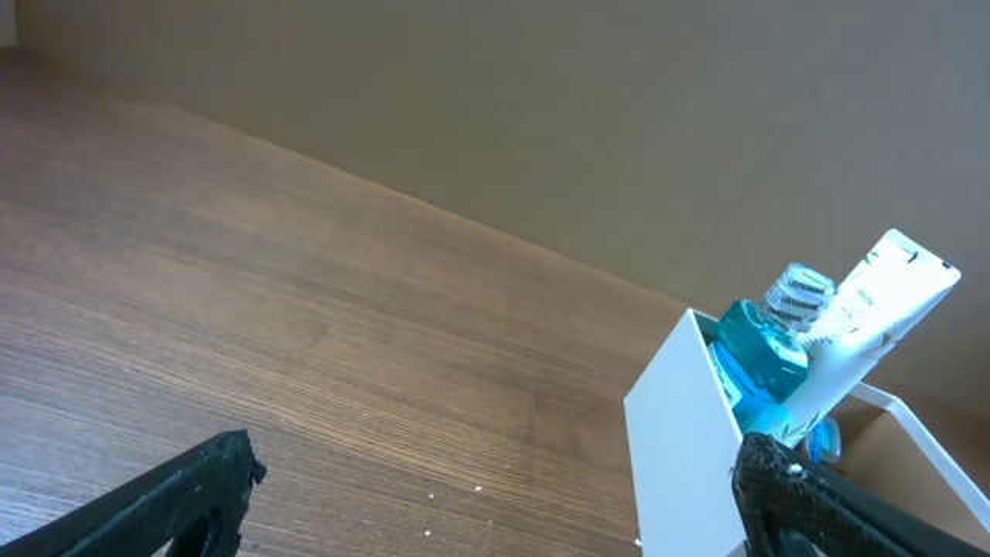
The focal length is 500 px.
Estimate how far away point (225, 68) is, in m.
0.55
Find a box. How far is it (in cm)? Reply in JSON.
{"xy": [686, 438], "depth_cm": 31.0}
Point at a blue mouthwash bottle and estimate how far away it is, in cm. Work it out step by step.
Location: (758, 353)
Edge pixels: (740, 300), (805, 378)
Size in the image = √((805 - 740)² + (378 - 300)²) = 102 px
Actual size ≈ 6.4 cm
Depth = focal length · actual size / size in the image = 500 · 6.4 / 102 = 31.4 cm
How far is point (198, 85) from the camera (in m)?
0.57
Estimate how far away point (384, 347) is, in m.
0.37
